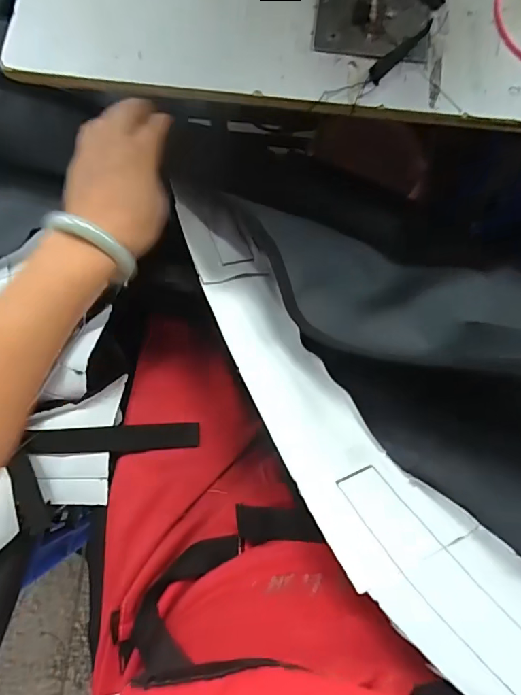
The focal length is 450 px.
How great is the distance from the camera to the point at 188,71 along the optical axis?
373 mm

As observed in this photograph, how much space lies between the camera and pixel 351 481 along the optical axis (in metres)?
0.312

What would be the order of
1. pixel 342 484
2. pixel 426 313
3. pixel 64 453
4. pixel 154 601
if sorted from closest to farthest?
pixel 342 484
pixel 154 601
pixel 426 313
pixel 64 453

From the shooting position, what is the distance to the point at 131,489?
1.348 ft

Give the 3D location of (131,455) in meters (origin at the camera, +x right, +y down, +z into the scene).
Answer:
(-0.122, 0.102, 0.425)

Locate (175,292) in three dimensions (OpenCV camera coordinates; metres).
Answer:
(-0.093, -0.061, 0.494)

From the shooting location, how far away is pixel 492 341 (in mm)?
343

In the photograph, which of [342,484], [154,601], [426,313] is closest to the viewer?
[342,484]

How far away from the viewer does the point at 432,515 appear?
290mm

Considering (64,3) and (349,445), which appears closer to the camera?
(349,445)

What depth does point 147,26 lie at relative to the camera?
381 millimetres

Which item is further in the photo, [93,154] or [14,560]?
[14,560]

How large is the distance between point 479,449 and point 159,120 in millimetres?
353

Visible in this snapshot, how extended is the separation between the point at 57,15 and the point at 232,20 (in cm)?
14.4

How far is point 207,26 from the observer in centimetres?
38.2

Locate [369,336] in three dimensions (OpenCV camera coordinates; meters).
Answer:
(0.087, -0.009, 0.360)

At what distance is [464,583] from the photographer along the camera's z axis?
256mm

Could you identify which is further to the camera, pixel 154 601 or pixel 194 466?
pixel 194 466

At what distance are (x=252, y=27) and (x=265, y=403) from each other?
1.034 feet

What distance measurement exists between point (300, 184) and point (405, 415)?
1.041 ft

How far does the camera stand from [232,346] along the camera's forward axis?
365 millimetres

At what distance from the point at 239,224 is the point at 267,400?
0.190 meters

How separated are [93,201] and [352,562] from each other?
30.2 cm
